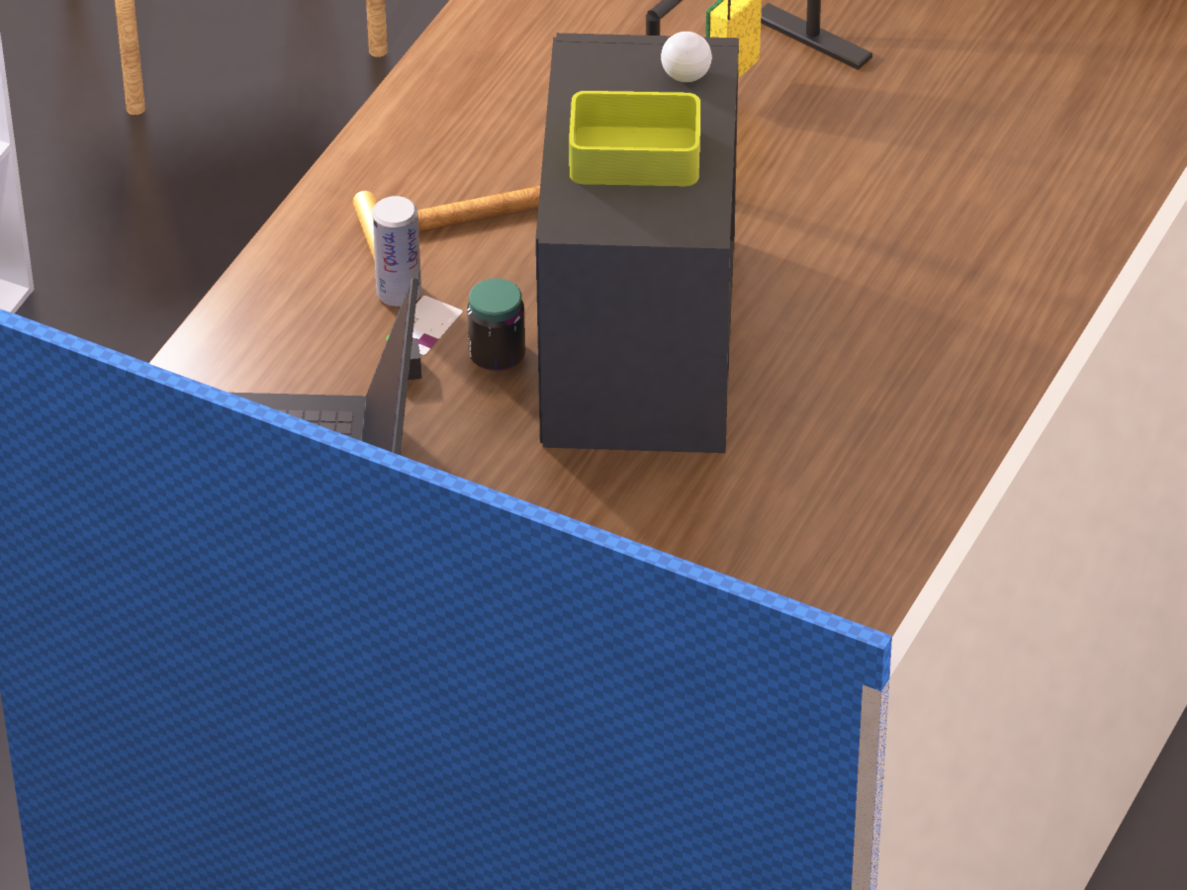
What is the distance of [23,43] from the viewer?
6.793m

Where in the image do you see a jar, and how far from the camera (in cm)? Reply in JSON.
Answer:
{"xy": [496, 324], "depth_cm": 512.5}

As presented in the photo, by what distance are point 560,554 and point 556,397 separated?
1.852ft

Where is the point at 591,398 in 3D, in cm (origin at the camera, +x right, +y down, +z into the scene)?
(-0.3, -5.3, 503.4)

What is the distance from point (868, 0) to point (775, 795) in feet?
4.620

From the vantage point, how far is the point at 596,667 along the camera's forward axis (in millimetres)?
4590

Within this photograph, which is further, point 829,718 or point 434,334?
point 434,334

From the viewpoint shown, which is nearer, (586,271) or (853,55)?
(586,271)

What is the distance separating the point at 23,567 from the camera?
4.959 m

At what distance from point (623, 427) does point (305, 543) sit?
1.711 ft

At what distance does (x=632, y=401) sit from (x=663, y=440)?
6.9 centimetres

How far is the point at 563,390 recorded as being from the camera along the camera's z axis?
16.493 feet

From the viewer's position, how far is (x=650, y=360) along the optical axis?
16.362ft

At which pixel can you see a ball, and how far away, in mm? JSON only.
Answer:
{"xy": [685, 56], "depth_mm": 5014}

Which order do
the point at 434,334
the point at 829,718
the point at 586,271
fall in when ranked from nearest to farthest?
the point at 829,718 → the point at 586,271 → the point at 434,334

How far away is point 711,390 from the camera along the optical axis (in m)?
5.015

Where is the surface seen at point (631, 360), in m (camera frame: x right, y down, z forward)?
(0.042, -0.094, 4.989)

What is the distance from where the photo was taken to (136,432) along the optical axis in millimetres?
4696

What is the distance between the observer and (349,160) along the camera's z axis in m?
5.439
